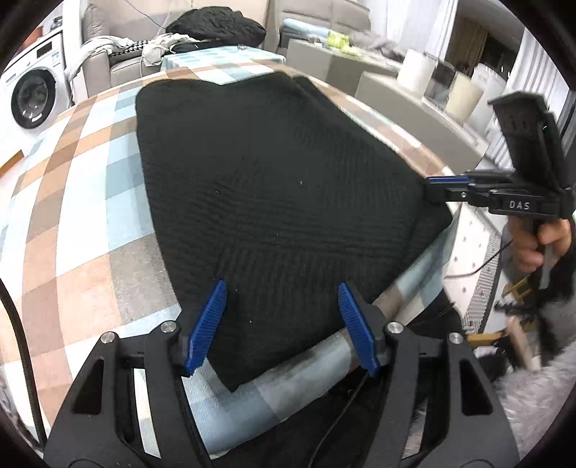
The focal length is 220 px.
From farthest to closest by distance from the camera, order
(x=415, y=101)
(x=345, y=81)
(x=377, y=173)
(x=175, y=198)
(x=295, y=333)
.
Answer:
(x=345, y=81) > (x=415, y=101) > (x=377, y=173) > (x=175, y=198) > (x=295, y=333)

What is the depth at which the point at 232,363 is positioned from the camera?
0.101 metres

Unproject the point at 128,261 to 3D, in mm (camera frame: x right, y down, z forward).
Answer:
(-124, 29, 148)

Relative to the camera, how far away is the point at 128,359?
5.6 cm

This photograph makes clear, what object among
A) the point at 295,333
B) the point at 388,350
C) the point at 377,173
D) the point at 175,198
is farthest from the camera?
the point at 377,173

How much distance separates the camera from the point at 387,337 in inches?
2.69

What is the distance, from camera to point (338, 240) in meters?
0.156

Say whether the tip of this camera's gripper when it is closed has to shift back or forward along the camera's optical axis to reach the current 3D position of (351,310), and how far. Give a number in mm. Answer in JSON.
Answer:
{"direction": "back", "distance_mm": 38}

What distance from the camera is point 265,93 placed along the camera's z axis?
0.289 metres

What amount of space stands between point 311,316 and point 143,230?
15.2 centimetres

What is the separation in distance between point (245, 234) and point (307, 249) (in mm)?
43

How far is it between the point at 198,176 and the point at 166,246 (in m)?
0.067

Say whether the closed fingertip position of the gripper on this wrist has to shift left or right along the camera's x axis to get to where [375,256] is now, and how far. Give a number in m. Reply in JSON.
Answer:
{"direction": "right", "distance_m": 0.069}

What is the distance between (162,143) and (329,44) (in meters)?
1.160

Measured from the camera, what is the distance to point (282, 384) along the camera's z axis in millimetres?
114

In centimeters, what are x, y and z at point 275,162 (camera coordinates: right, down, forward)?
(-0.6, -6.0, 20.2)

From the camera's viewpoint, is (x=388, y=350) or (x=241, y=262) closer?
(x=388, y=350)

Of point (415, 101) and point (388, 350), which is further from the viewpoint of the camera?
point (415, 101)

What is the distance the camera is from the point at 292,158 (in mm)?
209

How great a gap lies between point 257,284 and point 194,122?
0.201 metres

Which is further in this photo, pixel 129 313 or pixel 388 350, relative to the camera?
pixel 129 313

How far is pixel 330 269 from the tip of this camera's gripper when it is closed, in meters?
0.035

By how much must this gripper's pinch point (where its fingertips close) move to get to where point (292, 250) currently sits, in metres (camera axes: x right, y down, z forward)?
(0.007, -0.019, 0.017)

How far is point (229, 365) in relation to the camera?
0.101 metres

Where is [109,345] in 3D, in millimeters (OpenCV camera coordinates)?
(-63, 43, 54)

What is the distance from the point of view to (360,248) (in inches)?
6.07

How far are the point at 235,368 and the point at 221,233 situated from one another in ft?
0.288
